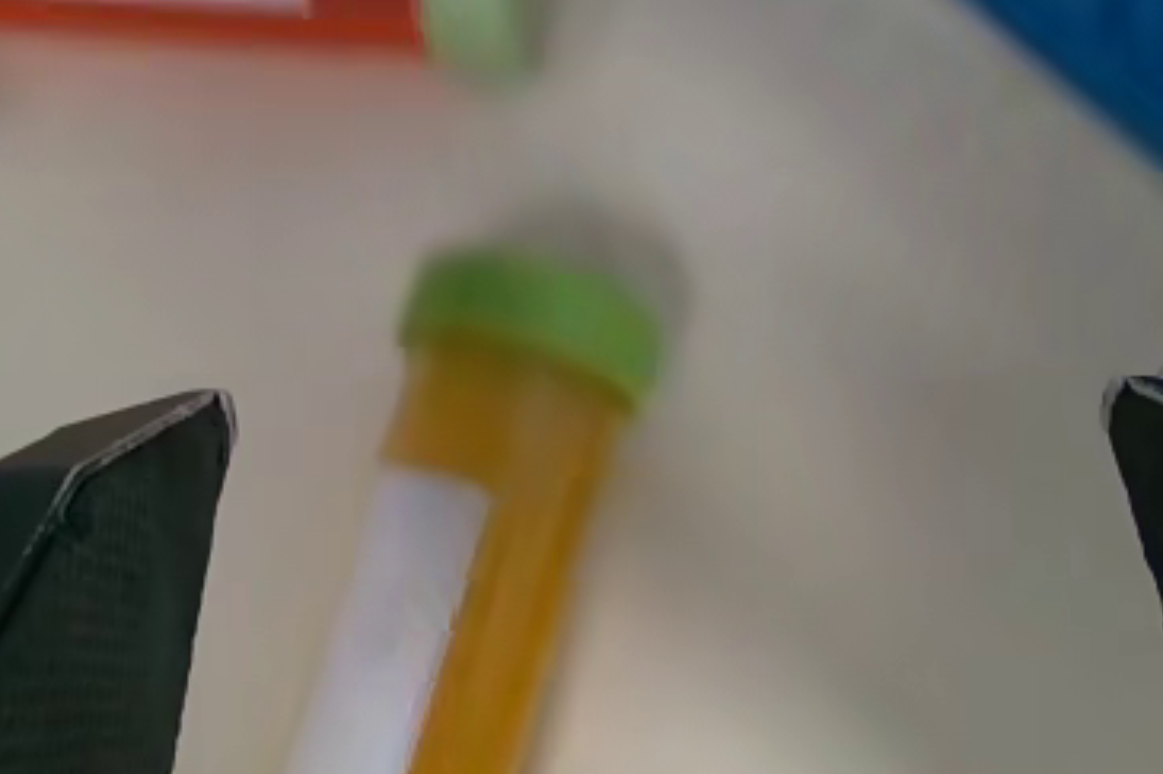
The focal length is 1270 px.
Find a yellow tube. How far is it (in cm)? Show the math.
Pixel: (533, 355)
Endpoints: (325, 662), (530, 723)
Size in the image = sqrt((530 - 325)**2 + (723 - 662)**2) = 214 px
Real size ~ 2.5 cm
Depth = focal length * real size / size in the image = 1270 * 2.5 / 214 = 14.8 cm
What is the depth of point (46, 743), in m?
0.066
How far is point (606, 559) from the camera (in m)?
0.174
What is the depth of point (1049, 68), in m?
0.198
